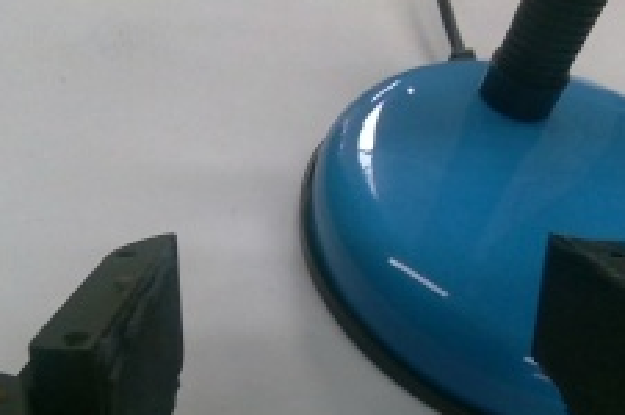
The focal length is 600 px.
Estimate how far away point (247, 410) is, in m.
0.138
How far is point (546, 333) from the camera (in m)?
0.101
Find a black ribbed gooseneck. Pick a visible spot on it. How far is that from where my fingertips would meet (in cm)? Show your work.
Where the fingertips would meet: pixel (352, 279), depth ~ 11.2 cm
Black ribbed gooseneck: pixel (521, 56), depth ~ 17.7 cm
Ahead = object depth - fingertip depth = 17.7 - 11.2 = 6.5 cm
Right of the fingertips ~ 5.6 cm
Down from the fingertips ~ -6.5 cm
Distance = sqrt(ahead**2 + right**2 + down**2) = sqrt(6.5**2 + 5.6**2 + (-6.5)**2) = 10.8 cm
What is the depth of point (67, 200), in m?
0.175
